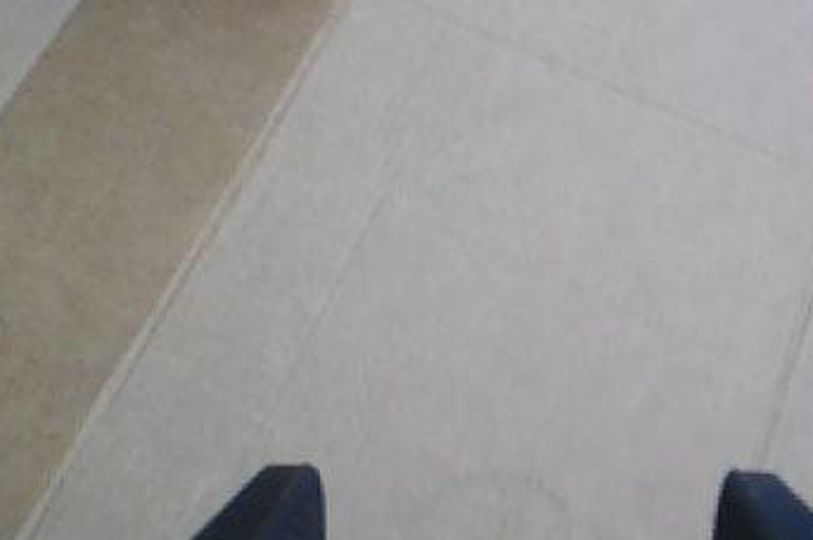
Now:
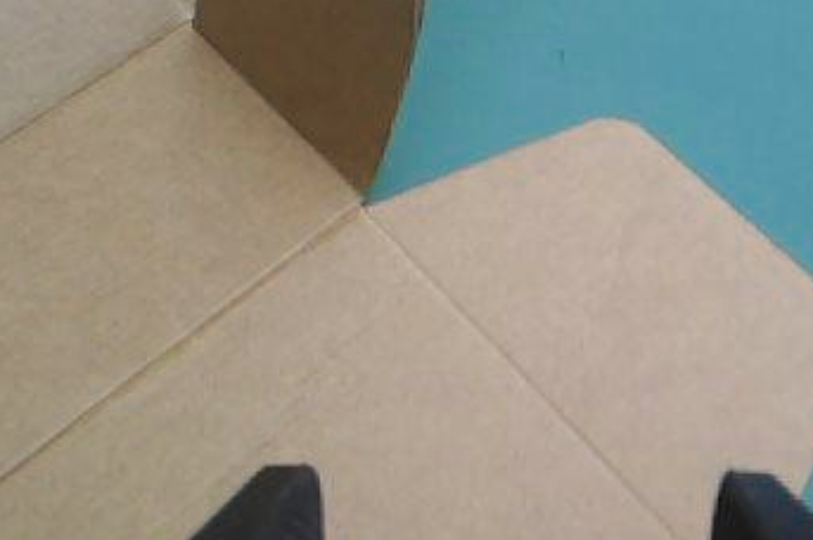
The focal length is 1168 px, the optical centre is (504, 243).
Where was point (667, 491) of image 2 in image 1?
hidden
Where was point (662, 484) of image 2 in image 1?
hidden
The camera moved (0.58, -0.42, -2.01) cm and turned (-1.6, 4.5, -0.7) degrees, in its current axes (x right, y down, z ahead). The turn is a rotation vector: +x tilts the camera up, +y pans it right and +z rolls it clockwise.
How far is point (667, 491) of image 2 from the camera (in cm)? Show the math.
Match in image 1: hidden, so can't triangulate
Depth ≈ 37.0 cm
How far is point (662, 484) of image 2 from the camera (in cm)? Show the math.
Match in image 1: hidden, so can't triangulate
Depth ≈ 37.1 cm
